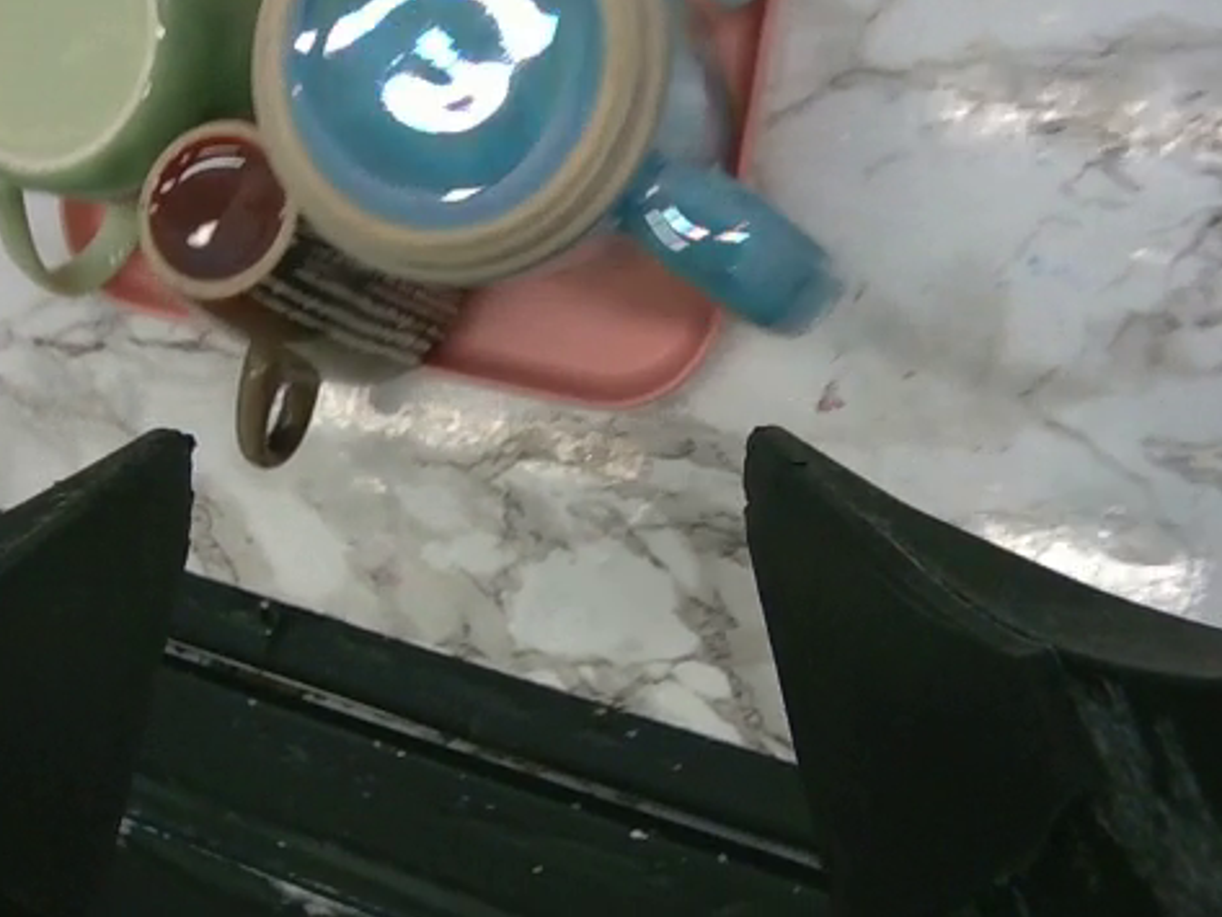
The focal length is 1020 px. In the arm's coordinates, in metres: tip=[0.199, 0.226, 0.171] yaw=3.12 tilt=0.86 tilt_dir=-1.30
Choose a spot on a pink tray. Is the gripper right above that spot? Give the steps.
Pink tray: pixel (605, 331)
Where the gripper would land: (649, 363)
Error right in the image ≈ -0.013 m
Error up in the image ≈ 0.009 m
Image right, in the arm's axes = (cos(yaw), sin(yaw)) = (cos(3.12), sin(3.12)) = (-1.000, 0.022)
Image up, in the arm's axes = (-sin(yaw), cos(yaw)) = (-0.022, -1.000)
Move = error right × image right + error up × image up = -0.013 × (-1.000, 0.022) + 0.009 × (-0.022, -1.000) = (0.013, -0.009) m
Goal = tip + move = (0.199, 0.226) + (0.013, -0.009) = (0.212, 0.217) m
Length of the move = √(0.013² + (-0.009)²) = 0.016 m
Lined up (within 0.02 m)? 0.016 < 0.02, so yes
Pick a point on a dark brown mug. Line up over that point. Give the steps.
Dark brown mug: pixel (319, 316)
Where the gripper would land: (649, 363)
Error right in the image ≈ -0.067 m
Error up in the image ≈ 0.017 m
Image right, in the arm's axes = (cos(yaw), sin(yaw)) = (cos(3.12), sin(3.12)) = (-1.000, 0.022)
Image up, in the arm's axes = (-sin(yaw), cos(yaw)) = (-0.022, -1.000)
Move = error right × image right + error up × image up = -0.067 × (-1.000, 0.022) + 0.017 × (-0.022, -1.000) = (0.067, -0.018) m
Goal = tip + move = (0.199, 0.226) + (0.067, -0.018) = (0.266, 0.208) m
Length of the move = √(0.067² + (-0.018)²) = 0.069 m
Already lined up (within 0.02 m)? 0.069 ≥ 0.02, so no
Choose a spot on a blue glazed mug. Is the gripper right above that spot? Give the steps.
Blue glazed mug: pixel (484, 91)
Where the gripper would land: (649, 363)
Error right in the image ≈ -0.009 m
Error up in the image ≈ 0.060 m
Image right, in the arm's axes = (cos(yaw), sin(yaw)) = (cos(3.12), sin(3.12)) = (-1.000, 0.022)
Image up, in the arm's axes = (-sin(yaw), cos(yaw)) = (-0.022, -1.000)
Move = error right × image right + error up × image up = -0.009 × (-1.000, 0.022) + 0.060 × (-0.022, -1.000) = (0.008, -0.060) m
Goal = tip + move = (0.199, 0.226) + (0.008, -0.060) = (0.207, 0.166) m
Length of the move = √(0.008² + (-0.060)²) = 0.061 m
Lined up (within 0.02 m)? 0.061 ≥ 0.02, so no
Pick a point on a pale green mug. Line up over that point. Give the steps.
Pale green mug: pixel (89, 14)
Where the gripper would land: (649, 363)
Error right in the image ≈ -0.116 m
Error up in the image ≈ 0.089 m
Image right, in the arm's axes = (cos(yaw), sin(yaw)) = (cos(3.12), sin(3.12)) = (-1.000, 0.022)
Image up, in the arm's axes = (-sin(yaw), cos(yaw)) = (-0.022, -1.000)
Move = error right × image right + error up × image up = -0.116 × (-1.000, 0.022) + 0.089 × (-0.022, -1.000) = (0.114, -0.092) m
Goal = tip + move = (0.199, 0.226) + (0.114, -0.092) = (0.313, 0.134) m
Length of the move = √(0.114² + (-0.092)²) = 0.146 m
Already lined up (within 0.02 m)? 0.146 ≥ 0.02, so no
